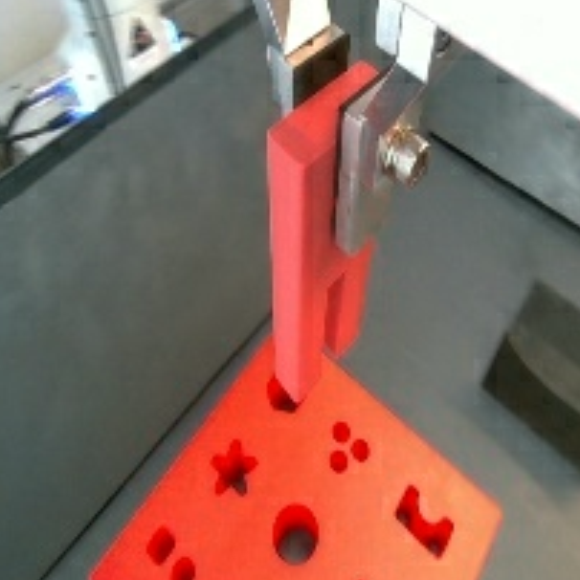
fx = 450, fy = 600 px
| camera depth of pixel [87, 64] | 57.5 cm |
| greater camera distance (pixel [271, 18], pixel [165, 546]) | Pixel [165, 546] |
| pixel [455, 256] distance from viewpoint | 54.0 cm |
| estimated 3D distance, pixel [532, 242] to pixel [256, 538] | 42.6 cm |
| pixel [532, 242]/pixel [256, 538] farther from lens | Pixel [532, 242] |
